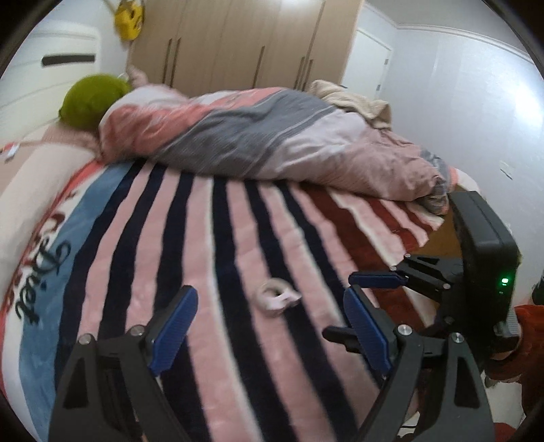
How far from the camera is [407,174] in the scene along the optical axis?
48.9 cm

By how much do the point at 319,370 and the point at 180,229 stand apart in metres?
0.25

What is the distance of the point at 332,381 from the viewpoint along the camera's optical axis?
166 millimetres

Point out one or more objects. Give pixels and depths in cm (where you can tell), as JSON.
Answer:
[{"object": "ring-shaped roll", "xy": [276, 295]}, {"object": "striped blanket", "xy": [143, 238], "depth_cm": 24.8}]

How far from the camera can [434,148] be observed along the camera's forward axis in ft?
5.47

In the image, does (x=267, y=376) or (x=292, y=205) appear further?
(x=292, y=205)

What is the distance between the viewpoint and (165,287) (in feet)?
0.68

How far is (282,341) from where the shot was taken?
0.19m

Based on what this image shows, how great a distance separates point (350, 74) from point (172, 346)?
312.0 centimetres

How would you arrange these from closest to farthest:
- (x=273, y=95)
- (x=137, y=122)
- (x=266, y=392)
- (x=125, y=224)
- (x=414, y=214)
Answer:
(x=266, y=392) → (x=125, y=224) → (x=137, y=122) → (x=414, y=214) → (x=273, y=95)

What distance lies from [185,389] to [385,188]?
1.918 ft

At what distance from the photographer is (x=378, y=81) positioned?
2159 mm

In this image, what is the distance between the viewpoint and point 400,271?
0.558 feet

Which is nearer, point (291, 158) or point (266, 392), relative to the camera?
point (266, 392)

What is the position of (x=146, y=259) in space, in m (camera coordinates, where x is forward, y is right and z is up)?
(0.226, -0.155, -0.036)

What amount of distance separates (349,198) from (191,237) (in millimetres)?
367

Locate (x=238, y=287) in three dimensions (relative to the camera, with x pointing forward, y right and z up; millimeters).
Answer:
(234, -37, -65)

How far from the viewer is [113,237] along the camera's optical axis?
23.1 centimetres
